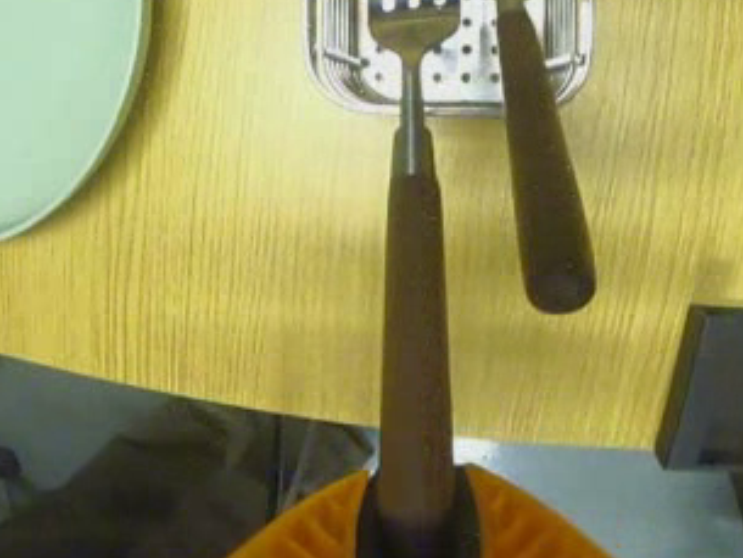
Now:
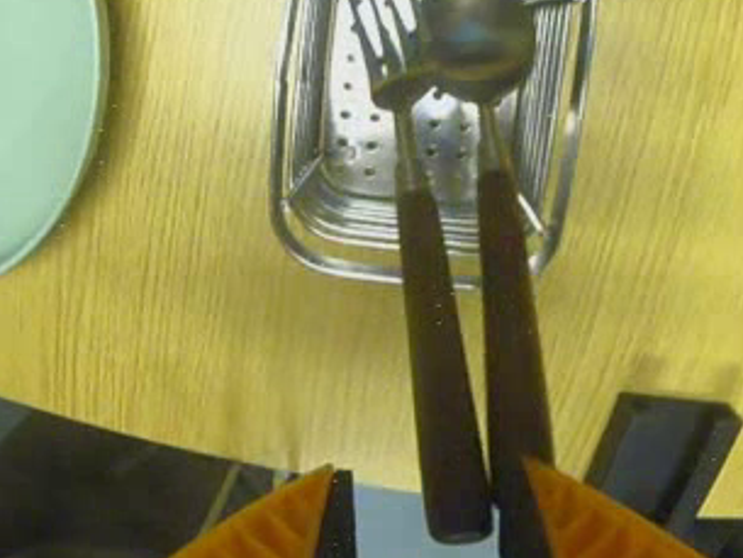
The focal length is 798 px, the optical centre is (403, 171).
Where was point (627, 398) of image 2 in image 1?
[698, 310]
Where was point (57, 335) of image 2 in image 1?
[106, 287]
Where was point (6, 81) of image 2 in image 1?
[52, 34]
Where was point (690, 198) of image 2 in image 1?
[732, 89]
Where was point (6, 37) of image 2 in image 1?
out of view
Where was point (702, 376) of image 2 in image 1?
out of view
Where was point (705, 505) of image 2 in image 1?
out of view
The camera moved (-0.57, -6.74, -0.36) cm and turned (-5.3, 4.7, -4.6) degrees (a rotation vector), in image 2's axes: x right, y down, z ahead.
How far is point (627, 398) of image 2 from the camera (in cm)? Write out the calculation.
Same point in image 1: (698, 310)
Lens distortion: too large to triangulate
Estimated depth ≈ 31.5 cm
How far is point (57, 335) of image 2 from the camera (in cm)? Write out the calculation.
Same point in image 1: (106, 287)
Lens distortion: too large to triangulate
Estimated depth ≈ 32.6 cm
